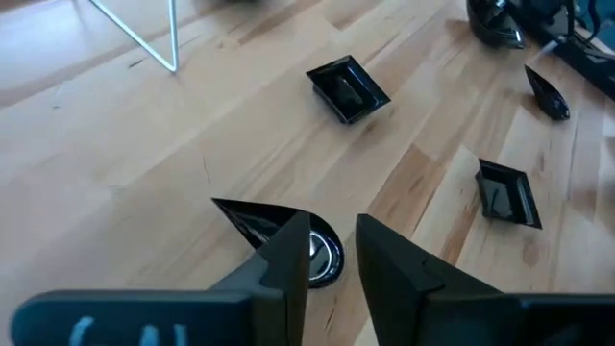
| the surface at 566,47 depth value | 51 cm |
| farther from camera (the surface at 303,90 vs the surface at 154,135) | The surface at 303,90 |
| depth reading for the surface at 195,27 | 28 cm |
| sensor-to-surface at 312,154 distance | 26 cm |
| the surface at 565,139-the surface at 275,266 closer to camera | The surface at 275,266 |
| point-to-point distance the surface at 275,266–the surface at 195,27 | 28 cm |
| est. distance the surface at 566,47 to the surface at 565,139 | 21 cm |
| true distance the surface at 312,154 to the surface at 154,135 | 12 cm |
